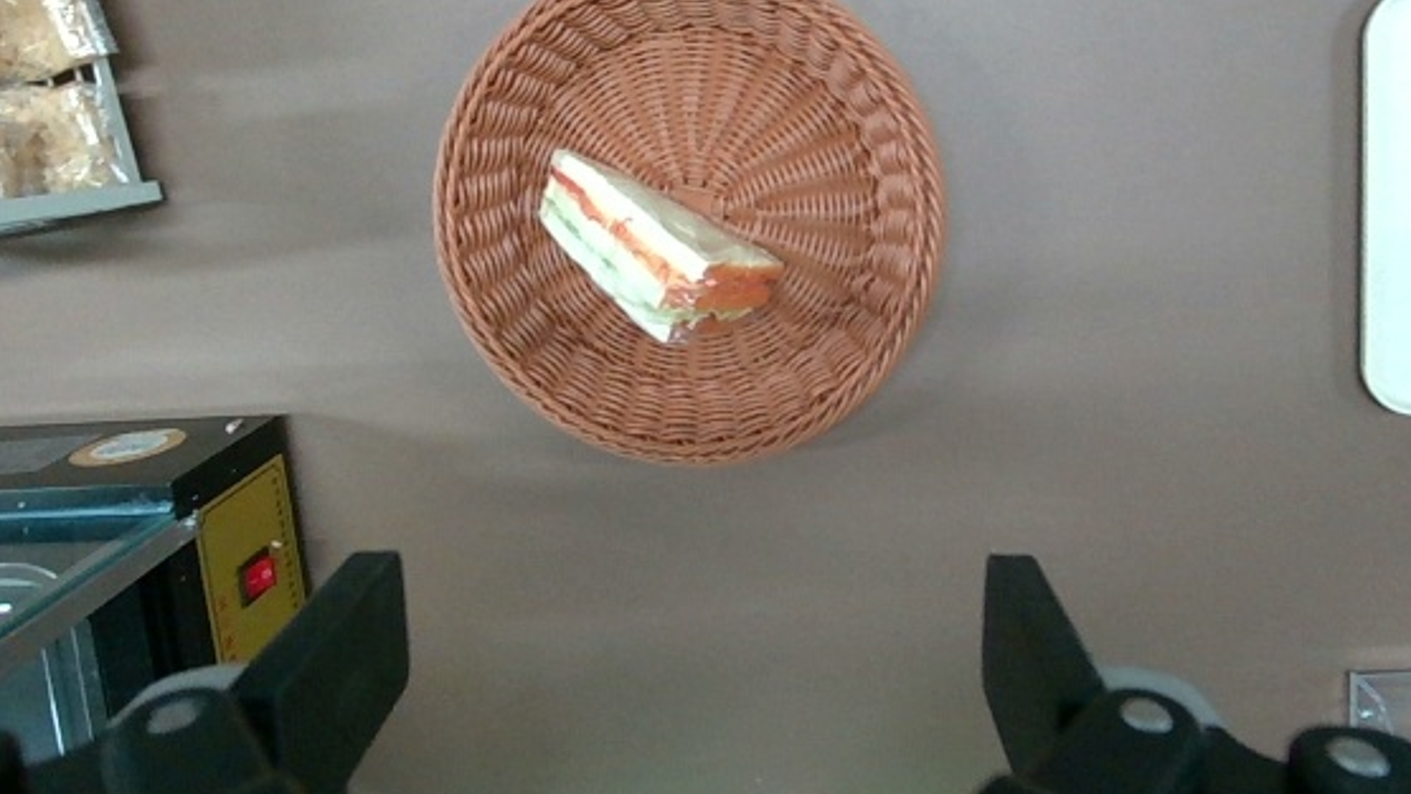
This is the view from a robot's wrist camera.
Input: What's the basket's width?
Output: Probably around 293 millimetres.
Input: I want to know how far the sandwich is from the camera.
Output: 512 millimetres from the camera.
